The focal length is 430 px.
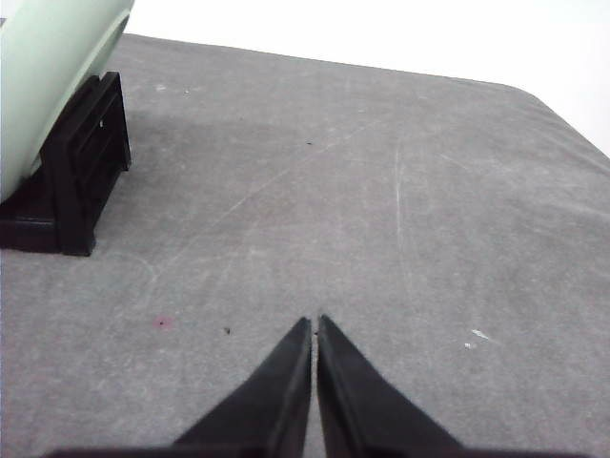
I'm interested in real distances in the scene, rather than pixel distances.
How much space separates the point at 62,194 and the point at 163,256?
0.07 meters

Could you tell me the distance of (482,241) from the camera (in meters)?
0.35

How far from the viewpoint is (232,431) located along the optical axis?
0.226ft

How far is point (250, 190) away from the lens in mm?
363

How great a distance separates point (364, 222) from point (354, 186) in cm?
5.5

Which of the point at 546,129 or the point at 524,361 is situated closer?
the point at 524,361

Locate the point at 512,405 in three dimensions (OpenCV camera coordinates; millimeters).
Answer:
(108, 96, 235)

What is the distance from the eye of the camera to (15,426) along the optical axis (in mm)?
189

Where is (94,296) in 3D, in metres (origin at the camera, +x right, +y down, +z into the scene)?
(-0.127, 0.040, 0.252)

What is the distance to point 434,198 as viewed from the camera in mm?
395

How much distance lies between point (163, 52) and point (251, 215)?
38.3 cm

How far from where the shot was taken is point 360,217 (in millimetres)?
355

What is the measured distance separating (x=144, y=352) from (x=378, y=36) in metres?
0.59

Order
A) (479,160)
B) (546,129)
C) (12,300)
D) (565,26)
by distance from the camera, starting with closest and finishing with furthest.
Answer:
(12,300) → (479,160) → (546,129) → (565,26)

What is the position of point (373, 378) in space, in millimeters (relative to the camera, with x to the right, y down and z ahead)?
(12, 30, 86)

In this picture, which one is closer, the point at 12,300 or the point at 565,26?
the point at 12,300

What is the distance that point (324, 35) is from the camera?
2.163 feet

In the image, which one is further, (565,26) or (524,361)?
(565,26)

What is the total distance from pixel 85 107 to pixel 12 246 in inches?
3.84

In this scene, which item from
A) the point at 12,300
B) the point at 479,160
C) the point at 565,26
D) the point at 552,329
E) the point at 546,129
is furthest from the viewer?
the point at 565,26

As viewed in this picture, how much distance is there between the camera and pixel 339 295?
28.2cm

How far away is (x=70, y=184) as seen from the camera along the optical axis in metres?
0.25

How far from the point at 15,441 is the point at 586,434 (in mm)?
277
